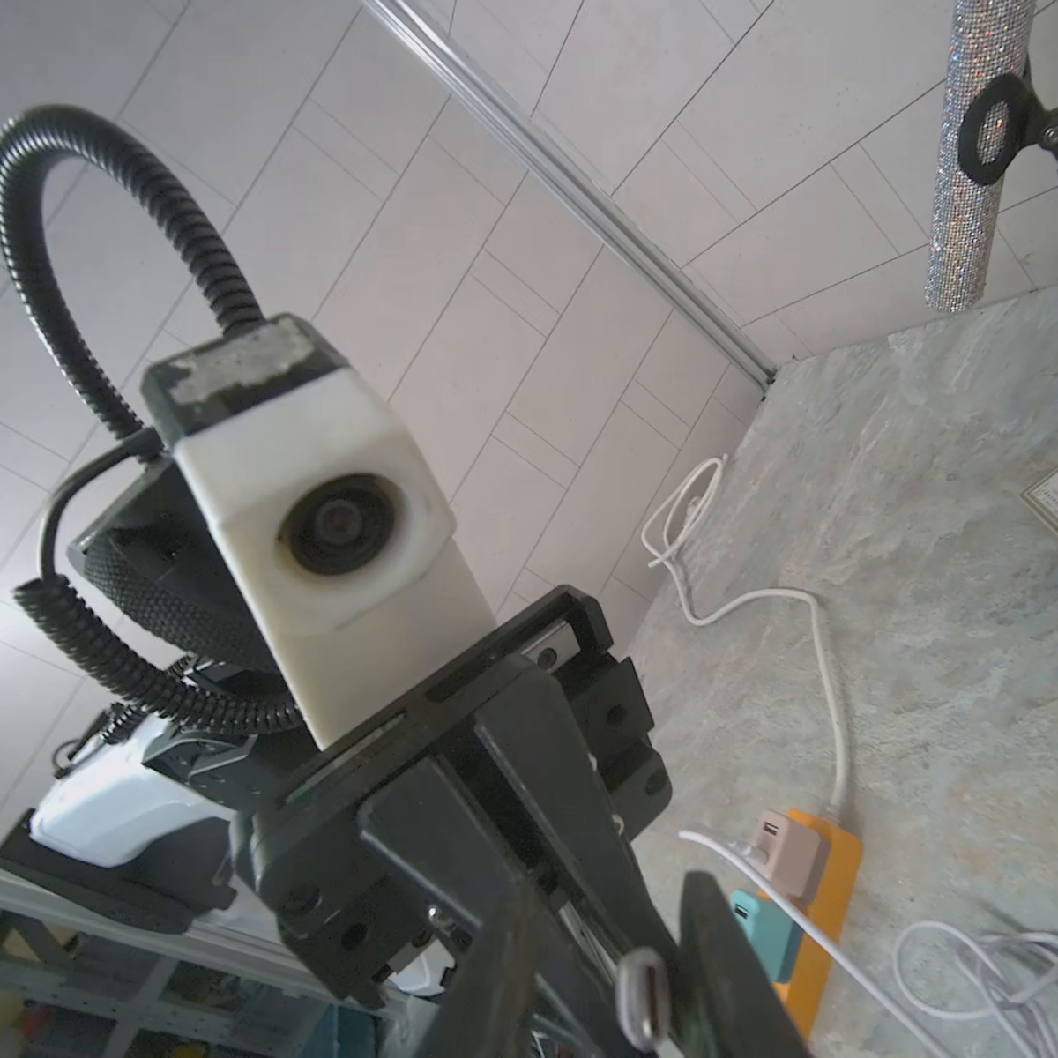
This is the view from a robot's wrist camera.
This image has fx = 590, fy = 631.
The true width of the plug at (793,850) is 5.1 cm.
